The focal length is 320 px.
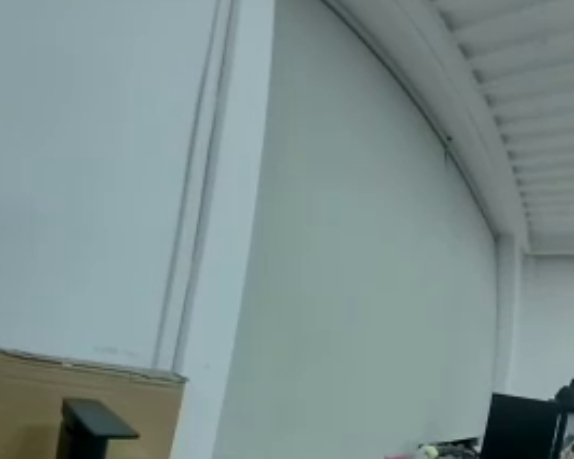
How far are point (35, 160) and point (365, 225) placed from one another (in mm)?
1147

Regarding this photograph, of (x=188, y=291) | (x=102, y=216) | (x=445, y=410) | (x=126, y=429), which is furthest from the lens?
(x=445, y=410)

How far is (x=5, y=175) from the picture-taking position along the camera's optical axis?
1.020 ft

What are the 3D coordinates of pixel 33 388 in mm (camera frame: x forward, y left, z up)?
(252, 273, -168)

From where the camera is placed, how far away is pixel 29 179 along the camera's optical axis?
1.094 feet

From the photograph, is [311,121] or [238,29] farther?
[311,121]

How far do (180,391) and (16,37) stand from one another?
0.57 metres

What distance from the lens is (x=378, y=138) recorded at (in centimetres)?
154.6

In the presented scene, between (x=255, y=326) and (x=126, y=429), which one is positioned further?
(x=255, y=326)

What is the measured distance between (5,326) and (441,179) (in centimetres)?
237.9

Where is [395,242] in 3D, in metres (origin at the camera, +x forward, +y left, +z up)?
(1.506, -0.476, -0.045)

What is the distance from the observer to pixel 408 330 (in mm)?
1540

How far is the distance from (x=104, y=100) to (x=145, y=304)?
318mm

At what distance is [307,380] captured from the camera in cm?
94.1

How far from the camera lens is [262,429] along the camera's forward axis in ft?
2.54

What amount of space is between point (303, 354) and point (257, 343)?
7.70 inches

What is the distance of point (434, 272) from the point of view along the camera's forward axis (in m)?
1.88

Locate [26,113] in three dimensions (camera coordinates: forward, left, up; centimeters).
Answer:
(34.8, 32.3, 18.1)

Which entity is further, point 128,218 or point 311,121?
point 311,121

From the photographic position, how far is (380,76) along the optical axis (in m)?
1.76

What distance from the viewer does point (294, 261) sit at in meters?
0.96

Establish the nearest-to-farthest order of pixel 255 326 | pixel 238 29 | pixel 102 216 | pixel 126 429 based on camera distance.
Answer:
pixel 126 429 → pixel 102 216 → pixel 238 29 → pixel 255 326

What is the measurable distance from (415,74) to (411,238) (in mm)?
1032
